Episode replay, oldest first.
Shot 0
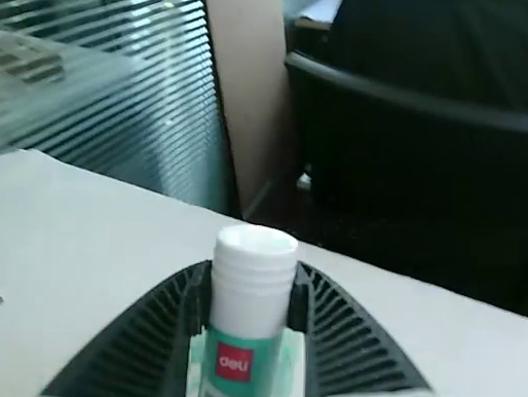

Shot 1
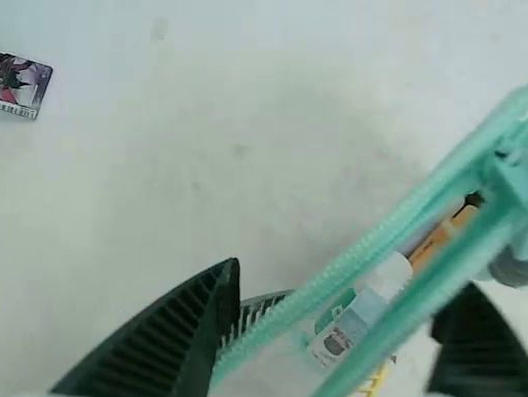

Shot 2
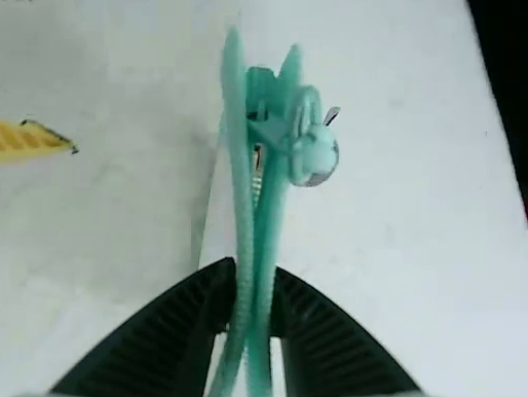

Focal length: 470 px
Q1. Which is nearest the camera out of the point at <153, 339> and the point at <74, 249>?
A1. The point at <153, 339>.

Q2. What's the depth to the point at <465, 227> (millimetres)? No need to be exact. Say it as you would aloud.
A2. Four hundred seventy-one millimetres.

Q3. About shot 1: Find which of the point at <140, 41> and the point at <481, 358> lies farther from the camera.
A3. The point at <140, 41>.

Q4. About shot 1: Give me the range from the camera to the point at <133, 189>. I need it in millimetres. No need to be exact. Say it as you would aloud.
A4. Three hundred sixty-five millimetres.

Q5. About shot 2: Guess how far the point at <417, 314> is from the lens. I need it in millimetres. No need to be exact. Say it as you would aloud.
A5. Four hundred forty-seven millimetres.

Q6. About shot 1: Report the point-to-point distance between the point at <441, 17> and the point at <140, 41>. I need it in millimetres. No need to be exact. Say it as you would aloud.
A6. Two hundred thirty-one millimetres.

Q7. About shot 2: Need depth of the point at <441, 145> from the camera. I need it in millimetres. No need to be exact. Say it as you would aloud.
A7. Four hundred fifty-three millimetres.

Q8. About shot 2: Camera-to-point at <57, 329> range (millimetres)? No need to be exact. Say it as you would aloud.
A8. Two hundred ninety-five millimetres.

